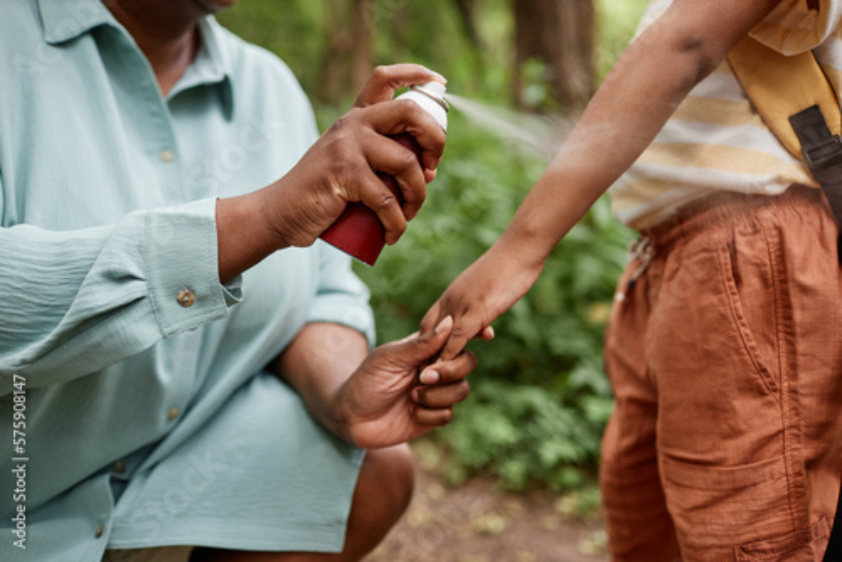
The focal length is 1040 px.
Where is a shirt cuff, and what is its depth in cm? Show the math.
Position in the image: (186, 268)
Opposite edges: (179, 206), (192, 328)
Span in pixels = √((192 − 179)² + (328 − 206)²) = 123 px
Actual span ≈ 9.8 cm
Distance = focal length × actual span ÷ span in pixels = 1040 × 9.8 ÷ 123 = 82.9 cm
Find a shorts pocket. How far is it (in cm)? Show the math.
Position in the image: (755, 300)
Opposite edges: (743, 233), (772, 394)
Span in pixels = √((772 − 743)² + (394 − 233)²) = 164 px
Actual span ≈ 13.2 cm
Distance = focal length × actual span ÷ span in pixels = 1040 × 13.2 ÷ 164 = 83.7 cm
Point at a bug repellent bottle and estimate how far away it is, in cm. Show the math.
Position in the image: (364, 219)
Opposite edges: (347, 253), (440, 84)
Span in pixels = √((440 − 347)² + (253 − 84)²) = 193 px
Actual span ≈ 15.4 cm
Distance = focal length × actual span ÷ span in pixels = 1040 × 15.4 ÷ 193 = 83.0 cm
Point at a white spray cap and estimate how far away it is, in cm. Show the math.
Position in the image: (430, 100)
Opposite edges: (411, 86), (447, 116)
Span in pixels = √((447 − 411)² + (116 − 86)²) = 47 px
Actual span ≈ 3.7 cm
Distance = focal length × actual span ÷ span in pixels = 1040 × 3.7 ÷ 47 = 81.9 cm
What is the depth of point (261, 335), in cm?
102.4
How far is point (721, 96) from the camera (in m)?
0.85
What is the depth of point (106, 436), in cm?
93.2
